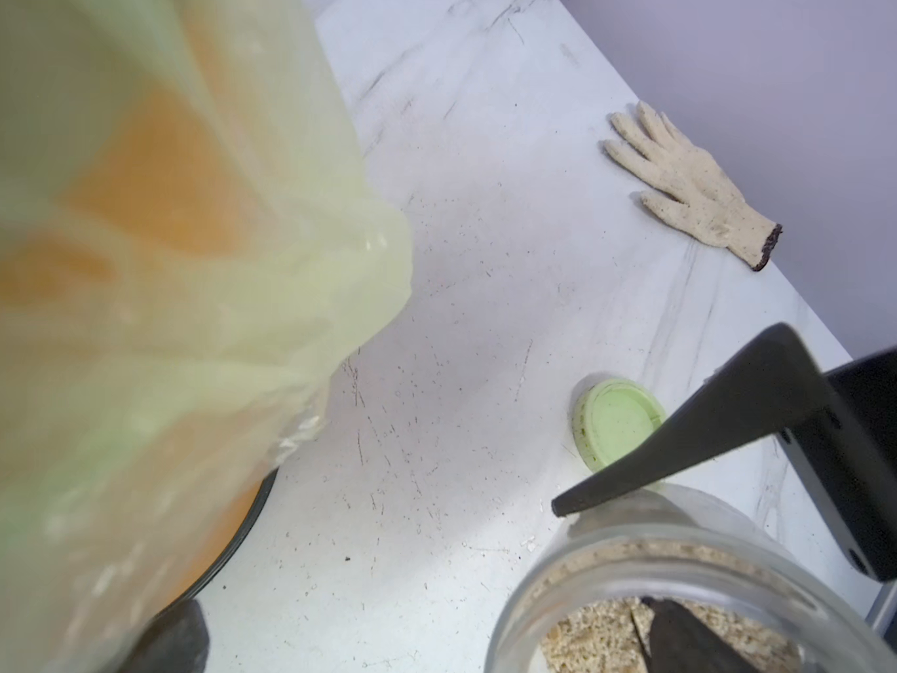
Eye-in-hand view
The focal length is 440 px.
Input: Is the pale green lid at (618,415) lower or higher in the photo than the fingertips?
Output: The pale green lid at (618,415) is higher in the photo.
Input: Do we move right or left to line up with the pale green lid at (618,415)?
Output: My answer: right.
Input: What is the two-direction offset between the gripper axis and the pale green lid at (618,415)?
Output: You'd move 14.3 centimetres right and 9.4 centimetres down.
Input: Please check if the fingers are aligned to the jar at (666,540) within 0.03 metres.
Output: No.
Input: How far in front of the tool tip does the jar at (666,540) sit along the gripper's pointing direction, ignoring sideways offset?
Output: Close to 1.5 centimetres.
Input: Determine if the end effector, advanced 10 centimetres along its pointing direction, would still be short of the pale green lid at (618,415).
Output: Yes.
